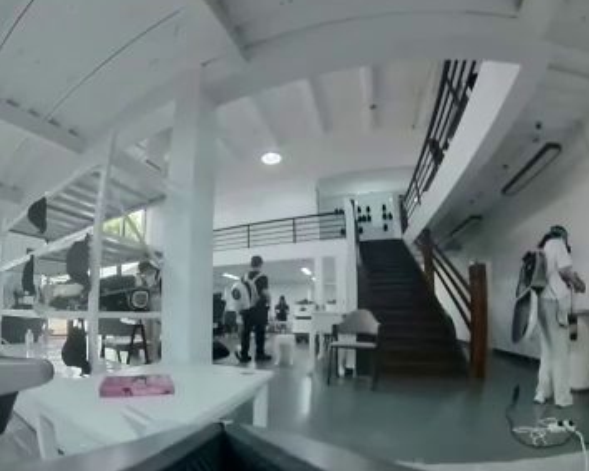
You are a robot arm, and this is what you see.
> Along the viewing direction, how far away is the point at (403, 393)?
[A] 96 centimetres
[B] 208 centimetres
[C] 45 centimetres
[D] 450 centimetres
[B]
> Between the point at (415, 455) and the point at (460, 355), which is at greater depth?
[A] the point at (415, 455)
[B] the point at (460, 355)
[B]
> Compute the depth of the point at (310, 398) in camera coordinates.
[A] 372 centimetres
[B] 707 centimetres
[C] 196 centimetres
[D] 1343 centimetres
[C]
